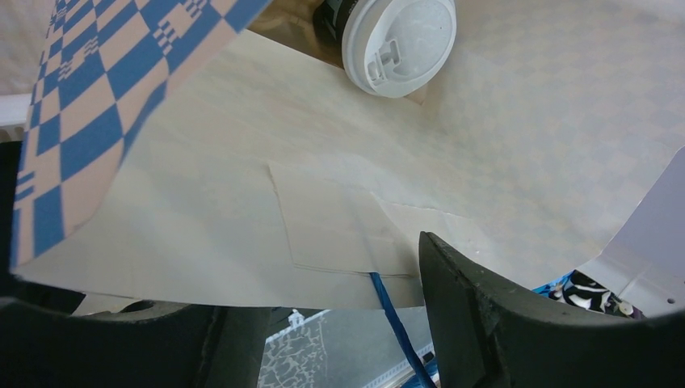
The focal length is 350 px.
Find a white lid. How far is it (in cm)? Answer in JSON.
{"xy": [401, 31], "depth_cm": 24.5}
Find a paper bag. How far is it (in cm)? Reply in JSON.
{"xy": [279, 189], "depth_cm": 14.6}
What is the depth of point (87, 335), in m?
0.04
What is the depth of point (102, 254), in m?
0.09
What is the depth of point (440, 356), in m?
0.11
